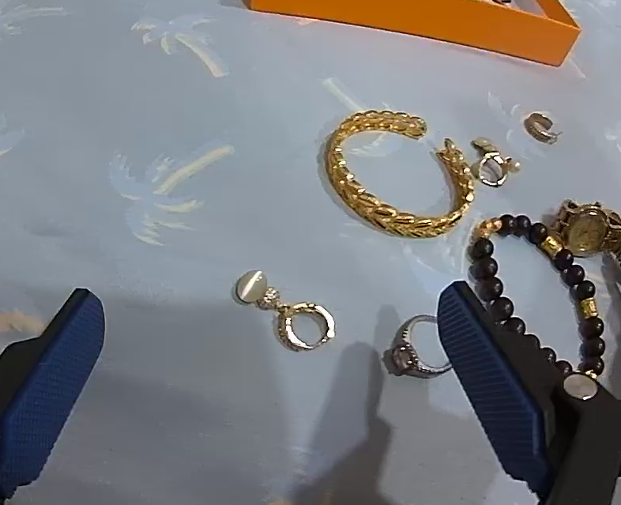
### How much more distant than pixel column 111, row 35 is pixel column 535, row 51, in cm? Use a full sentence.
Depth-wise, pixel column 535, row 51 exceeds pixel column 111, row 35 by 6.5 centimeters.

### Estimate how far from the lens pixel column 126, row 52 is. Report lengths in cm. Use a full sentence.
Along the camera's viewing axis, pixel column 126, row 52 is 19.0 centimeters out.

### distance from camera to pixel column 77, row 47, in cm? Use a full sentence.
From where the picture was taken, pixel column 77, row 47 is about 18.5 centimeters away.

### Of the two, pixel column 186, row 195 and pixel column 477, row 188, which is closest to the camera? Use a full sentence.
Of the two, pixel column 186, row 195 and pixel column 477, row 188, the one nearest the camera is pixel column 186, row 195.

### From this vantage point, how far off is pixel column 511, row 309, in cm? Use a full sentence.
Looking through the camera, pixel column 511, row 309 is about 15.6 centimeters away.

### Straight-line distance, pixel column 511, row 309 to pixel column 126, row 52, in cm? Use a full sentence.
The direct distance between pixel column 511, row 309 and pixel column 126, row 52 works out to 18.8 centimeters.

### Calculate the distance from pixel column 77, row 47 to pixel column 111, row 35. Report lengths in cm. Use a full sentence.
The distance separating pixel column 77, row 47 and pixel column 111, row 35 is roughly 1.8 centimeters.

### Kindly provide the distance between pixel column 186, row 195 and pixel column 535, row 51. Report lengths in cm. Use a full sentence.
Taking depth into account, pixel column 186, row 195 and pixel column 535, row 51 are 23.2 centimeters apart.

